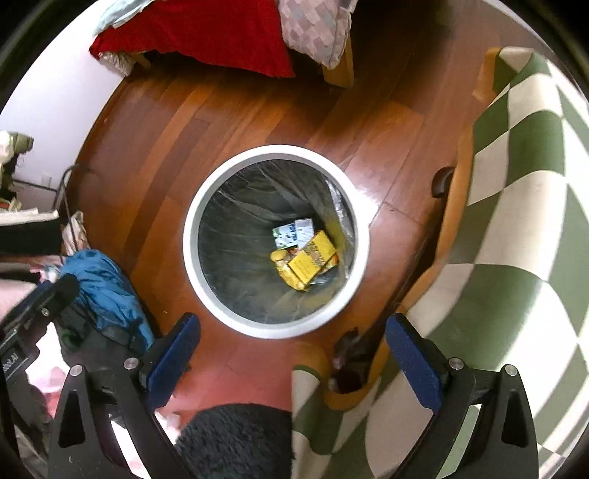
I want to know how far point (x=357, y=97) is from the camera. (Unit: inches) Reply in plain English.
Point (x=357, y=97) appears at a camera distance of 20.7 inches.

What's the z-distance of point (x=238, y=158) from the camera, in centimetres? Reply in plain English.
In this image, the depth of point (x=238, y=158) is roughly 28.4 centimetres.

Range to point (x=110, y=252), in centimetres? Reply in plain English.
The distance from the camera to point (x=110, y=252) is 73.8 centimetres.

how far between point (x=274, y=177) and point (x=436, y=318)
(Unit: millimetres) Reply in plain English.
Point (x=436, y=318) lies at a distance from point (x=274, y=177) of about 282 millimetres.

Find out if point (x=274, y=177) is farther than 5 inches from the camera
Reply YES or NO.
YES

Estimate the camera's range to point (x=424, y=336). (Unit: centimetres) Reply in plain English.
Point (x=424, y=336) appears at a camera distance of 14.6 centimetres.

